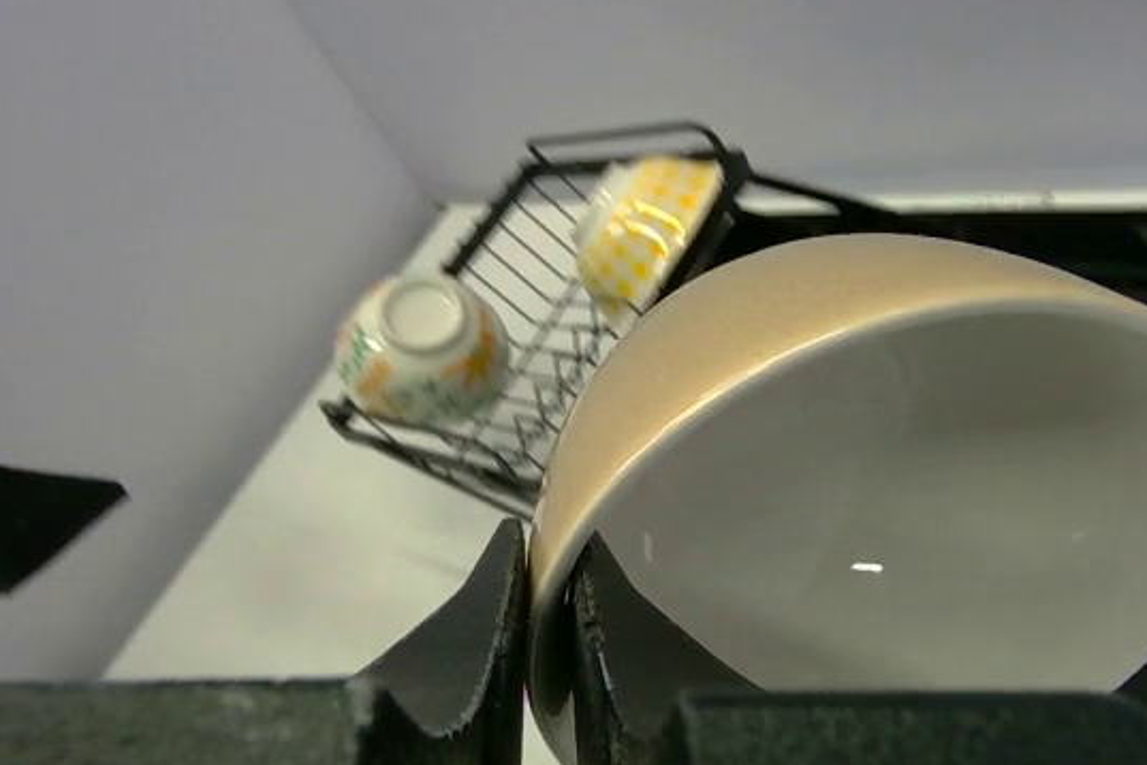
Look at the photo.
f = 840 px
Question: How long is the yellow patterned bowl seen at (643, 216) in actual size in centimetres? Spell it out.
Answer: ten centimetres

